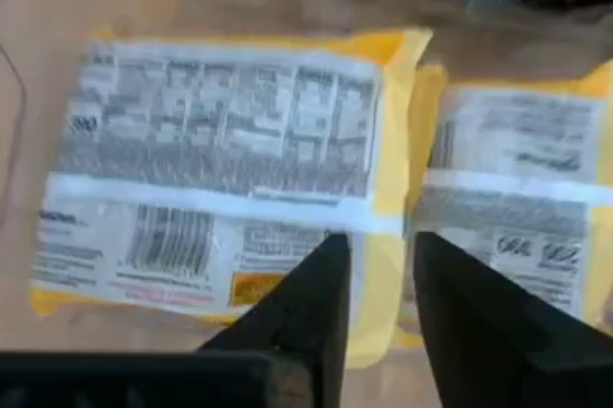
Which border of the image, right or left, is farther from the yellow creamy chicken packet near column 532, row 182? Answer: Left
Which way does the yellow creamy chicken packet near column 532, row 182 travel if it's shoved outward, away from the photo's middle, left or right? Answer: Right
